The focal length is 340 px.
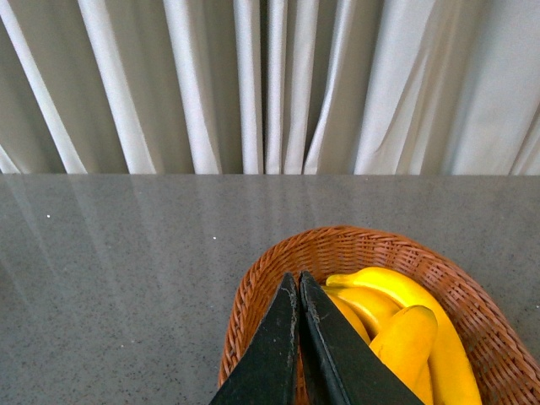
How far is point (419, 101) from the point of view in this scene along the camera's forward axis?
0.555 meters

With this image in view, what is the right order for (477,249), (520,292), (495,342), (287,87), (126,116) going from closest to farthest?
(495,342), (520,292), (477,249), (287,87), (126,116)

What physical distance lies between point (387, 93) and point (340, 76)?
3.21 inches

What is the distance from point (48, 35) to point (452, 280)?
69.7cm

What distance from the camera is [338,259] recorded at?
39.8 centimetres

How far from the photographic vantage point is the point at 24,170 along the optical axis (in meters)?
0.679

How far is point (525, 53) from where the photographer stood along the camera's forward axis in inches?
19.79

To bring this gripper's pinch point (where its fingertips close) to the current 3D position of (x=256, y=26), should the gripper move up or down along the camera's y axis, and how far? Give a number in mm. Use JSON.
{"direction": "up", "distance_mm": 296}

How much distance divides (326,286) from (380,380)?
310 millimetres

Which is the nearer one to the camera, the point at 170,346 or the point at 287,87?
the point at 170,346

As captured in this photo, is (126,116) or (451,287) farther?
(126,116)

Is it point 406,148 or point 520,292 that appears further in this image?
point 406,148

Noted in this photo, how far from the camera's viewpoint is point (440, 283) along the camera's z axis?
1.137ft

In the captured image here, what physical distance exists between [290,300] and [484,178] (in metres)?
0.698

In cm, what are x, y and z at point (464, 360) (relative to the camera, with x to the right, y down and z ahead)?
(16.0, 12.7, 27.4)

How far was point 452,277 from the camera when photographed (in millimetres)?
337

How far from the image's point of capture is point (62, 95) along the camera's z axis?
1.975 feet

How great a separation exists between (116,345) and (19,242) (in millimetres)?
271

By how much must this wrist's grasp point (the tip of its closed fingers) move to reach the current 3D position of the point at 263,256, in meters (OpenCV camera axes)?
(-0.015, 0.031, 0.265)

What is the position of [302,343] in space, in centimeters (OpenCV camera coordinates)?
(0.8, 3.6, 8.7)

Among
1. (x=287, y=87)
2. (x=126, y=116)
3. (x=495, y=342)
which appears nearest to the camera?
(x=495, y=342)

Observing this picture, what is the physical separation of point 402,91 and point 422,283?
0.324 meters

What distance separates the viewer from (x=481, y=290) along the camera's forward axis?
1.047 ft

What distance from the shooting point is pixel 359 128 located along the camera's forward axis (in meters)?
0.623

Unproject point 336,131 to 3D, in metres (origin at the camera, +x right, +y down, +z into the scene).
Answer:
(0.121, -0.138, 0.616)

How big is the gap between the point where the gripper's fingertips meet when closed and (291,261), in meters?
0.282

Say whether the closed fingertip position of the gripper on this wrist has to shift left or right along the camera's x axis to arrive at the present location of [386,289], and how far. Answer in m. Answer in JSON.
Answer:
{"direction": "right", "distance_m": 0.111}
